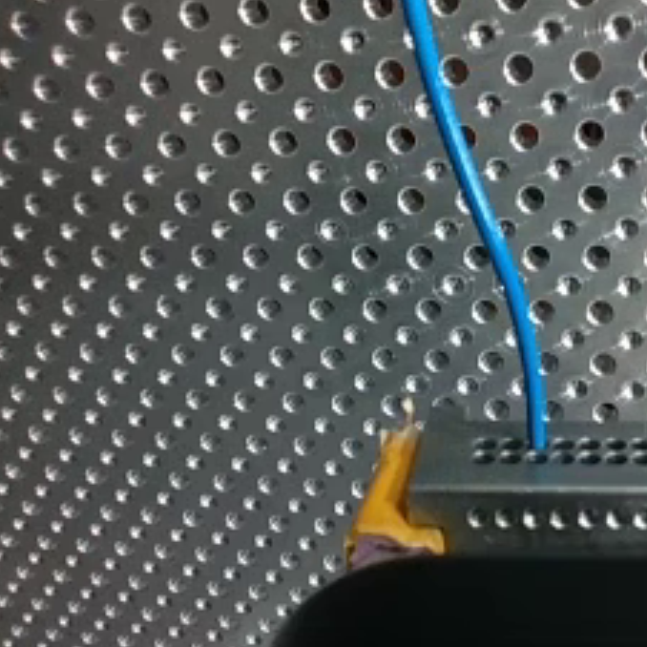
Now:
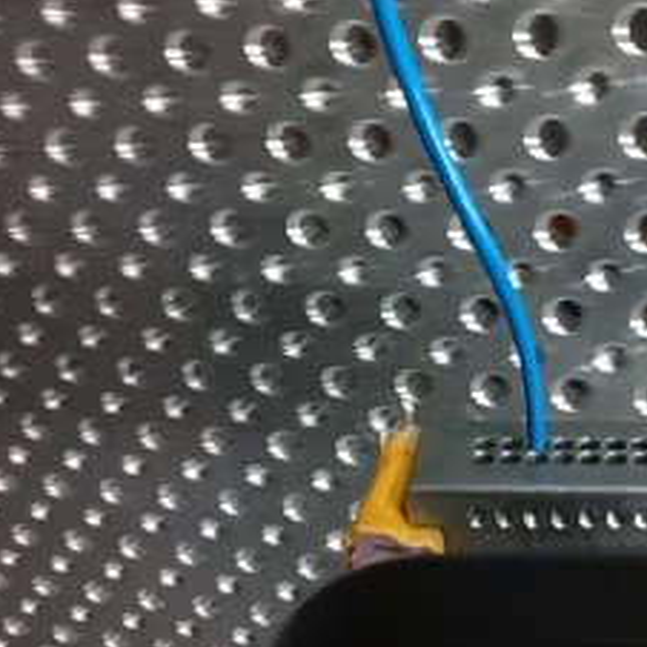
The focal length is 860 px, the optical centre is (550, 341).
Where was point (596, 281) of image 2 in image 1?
[615, 170]
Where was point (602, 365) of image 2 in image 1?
[619, 233]
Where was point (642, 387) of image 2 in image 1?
out of view
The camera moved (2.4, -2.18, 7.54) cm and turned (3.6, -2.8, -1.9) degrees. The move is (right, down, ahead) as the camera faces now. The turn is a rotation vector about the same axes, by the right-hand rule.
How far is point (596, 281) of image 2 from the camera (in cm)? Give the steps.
Same point in image 1: (615, 170)
Lens distortion: small
With the camera's turn undone = (615, 170) rotated by (-3.6, 2.8, 1.9) degrees = (661, 228)
Shift in x = 661 − 596 = 65 px
Pixels from centre = 661 − 550 = 111 px
Depth = (focal length × move right − pixels from centre × move ahead) ÷ shift = (860 × 2.4 − 111 × 7.54) ÷ 65 = (2064 − 836.94) ÷ 65 = 1227.06 ÷ 65 = 18.9 cm
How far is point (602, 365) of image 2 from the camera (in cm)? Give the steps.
Same point in image 1: (619, 233)
Lens distortion: small
With the camera's turn undone = (619, 233) rotated by (-3.6, 2.8, 1.9) degrees = (664, 290)
Shift in y = 290 − 365 = -75 px
Pixels from centre = 290 − 341 = -51 px
Depth = (focal length × move down − pixels from centre × move ahead) ÷ shift = (860 × (-2.18) − (-51) × 7.54) ÷ (-75) = (-1874.8 − (-384.54)) ÷ (-75) = -1490.26 ÷ (-75) = 19.9 cm
